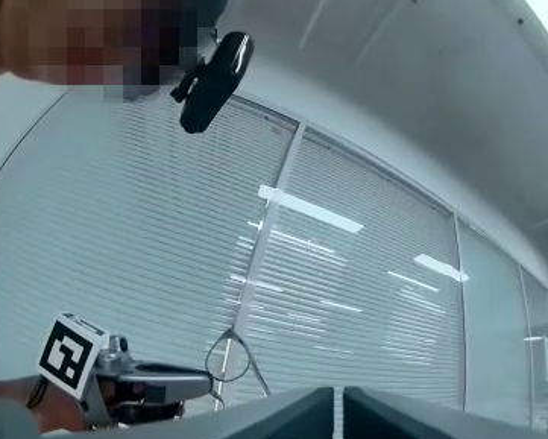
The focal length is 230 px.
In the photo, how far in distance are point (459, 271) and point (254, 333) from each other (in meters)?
1.184

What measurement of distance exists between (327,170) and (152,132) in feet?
2.402

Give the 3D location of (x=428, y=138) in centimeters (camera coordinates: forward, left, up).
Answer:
(156.7, -117.8, 71.0)

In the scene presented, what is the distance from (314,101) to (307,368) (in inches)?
52.03

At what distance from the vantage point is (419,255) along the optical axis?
968mm

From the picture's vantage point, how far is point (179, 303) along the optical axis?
632 mm

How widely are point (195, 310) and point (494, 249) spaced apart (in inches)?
79.75

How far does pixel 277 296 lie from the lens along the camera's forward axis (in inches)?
27.60

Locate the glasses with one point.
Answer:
(234, 359)

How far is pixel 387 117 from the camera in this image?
1.466 meters

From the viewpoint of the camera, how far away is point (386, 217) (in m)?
1.016

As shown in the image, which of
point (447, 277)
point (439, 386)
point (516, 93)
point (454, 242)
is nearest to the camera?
point (439, 386)

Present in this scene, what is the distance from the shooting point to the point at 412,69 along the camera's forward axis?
1.676 m

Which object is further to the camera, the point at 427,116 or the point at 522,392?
the point at 427,116

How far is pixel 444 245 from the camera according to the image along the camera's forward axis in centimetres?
106.7

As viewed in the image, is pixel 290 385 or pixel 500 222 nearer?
pixel 290 385

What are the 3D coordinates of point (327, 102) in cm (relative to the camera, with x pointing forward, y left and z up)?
(130.4, -27.9, 69.6)

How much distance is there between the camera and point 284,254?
781mm
